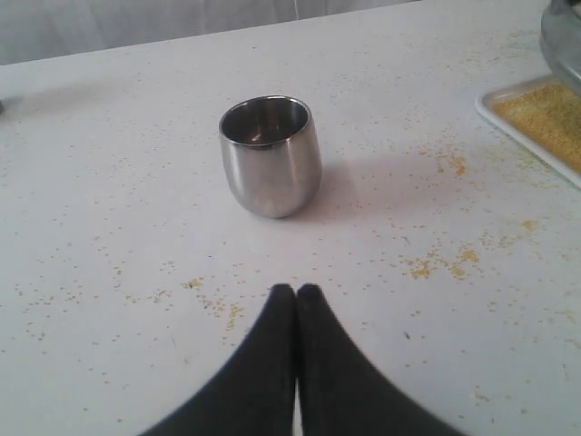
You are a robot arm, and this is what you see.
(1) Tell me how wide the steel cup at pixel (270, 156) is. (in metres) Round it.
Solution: approx. 0.07 metres
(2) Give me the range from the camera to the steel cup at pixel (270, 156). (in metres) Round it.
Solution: approx. 0.30 metres
